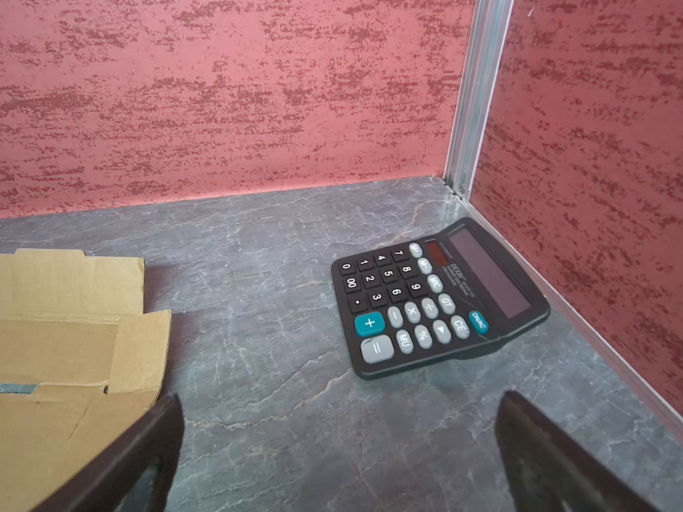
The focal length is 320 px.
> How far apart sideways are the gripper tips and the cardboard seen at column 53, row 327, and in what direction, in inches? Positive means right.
-9.3
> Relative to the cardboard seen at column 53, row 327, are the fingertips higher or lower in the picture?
lower
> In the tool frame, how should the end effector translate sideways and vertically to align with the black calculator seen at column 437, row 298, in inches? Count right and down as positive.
(3.3, 2.9)
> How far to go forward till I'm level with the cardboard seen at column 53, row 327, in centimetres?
14.9
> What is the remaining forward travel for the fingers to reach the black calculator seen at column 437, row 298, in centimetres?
14.3
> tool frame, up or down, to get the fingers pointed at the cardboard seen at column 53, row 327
down
